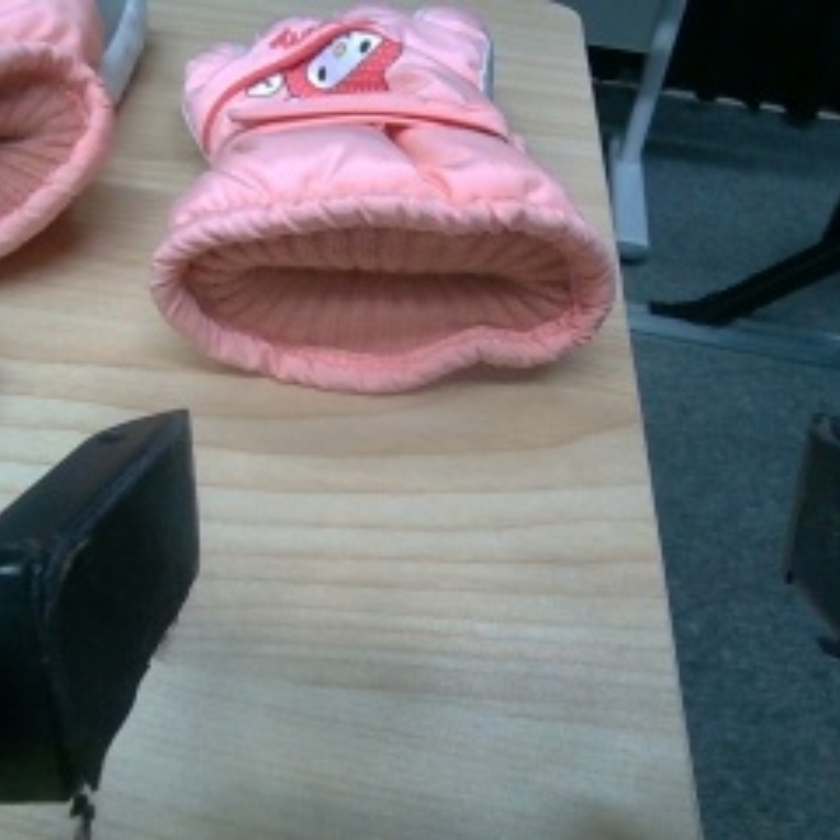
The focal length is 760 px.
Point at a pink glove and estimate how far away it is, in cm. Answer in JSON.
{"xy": [383, 257], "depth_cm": 15.8}
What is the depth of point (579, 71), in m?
0.35
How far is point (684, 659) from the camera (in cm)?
82.2
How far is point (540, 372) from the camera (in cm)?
19.2
